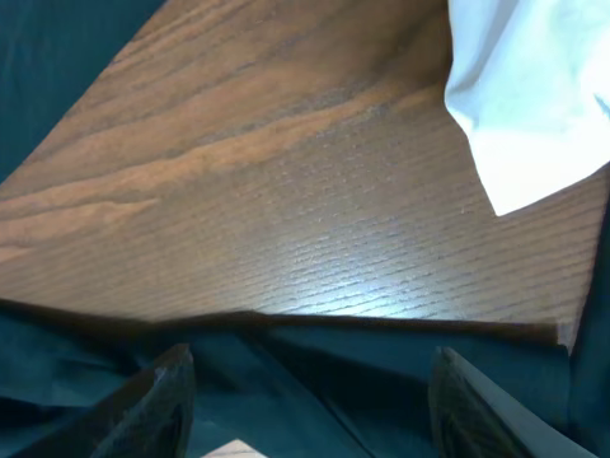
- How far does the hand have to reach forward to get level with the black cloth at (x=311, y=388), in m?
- 0.096 metres.
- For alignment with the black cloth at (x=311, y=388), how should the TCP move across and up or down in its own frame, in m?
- 0.001 metres to the left, then 0.102 metres down.
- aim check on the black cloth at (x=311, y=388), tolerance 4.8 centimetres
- No.
